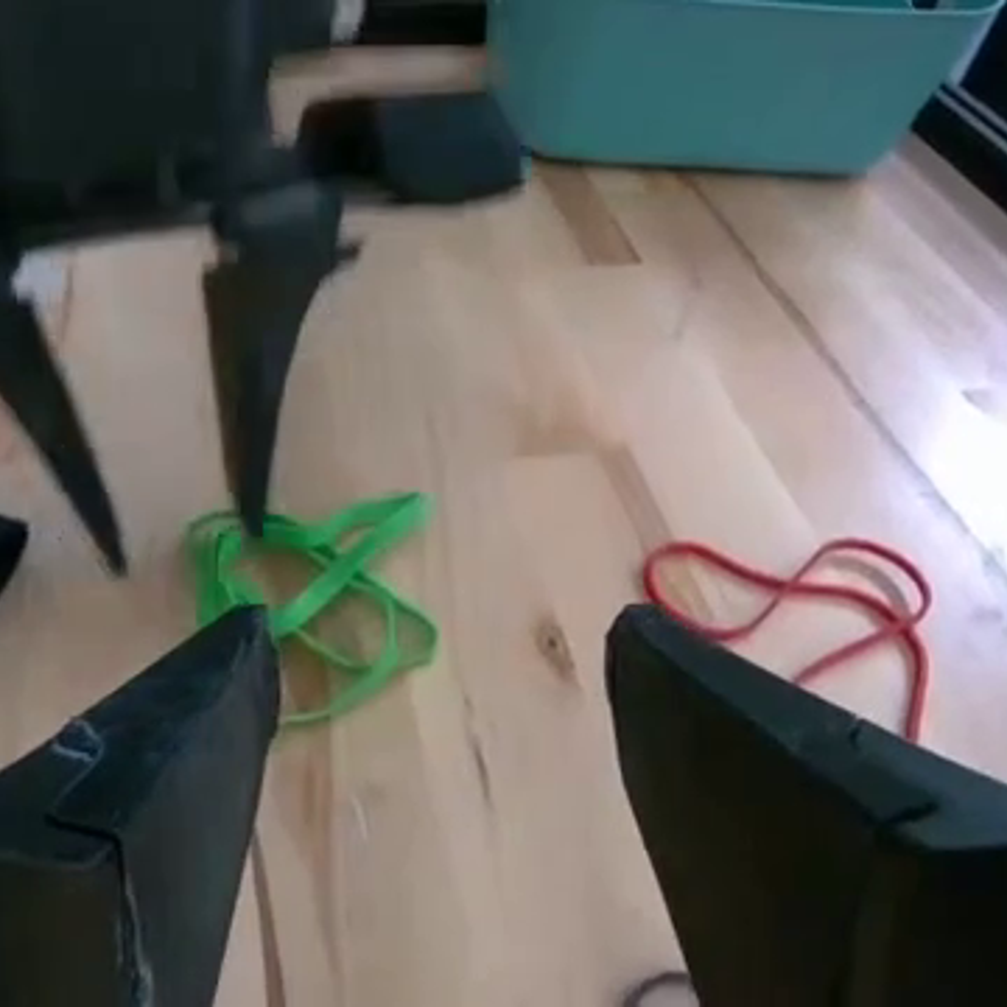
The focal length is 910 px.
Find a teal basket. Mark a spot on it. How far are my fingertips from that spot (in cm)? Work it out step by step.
Where the fingertips would meet: pixel (459, 649), depth ≈ 10.9 cm
Teal basket: pixel (751, 85), depth ≈ 36.9 cm
Ahead = object depth - fingertip depth = 36.9 - 10.9 = 26.0 cm
Right of the fingertips ≈ 14.5 cm
Down from the fingertips ≈ -18.5 cm
Straight-line distance = √(ahead² + right² + down²) = √(26.0² + 14.5² + (-18.5)²) = 35.0 cm
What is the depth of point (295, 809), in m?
0.207
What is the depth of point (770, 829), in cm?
7.2
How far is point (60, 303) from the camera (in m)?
0.321
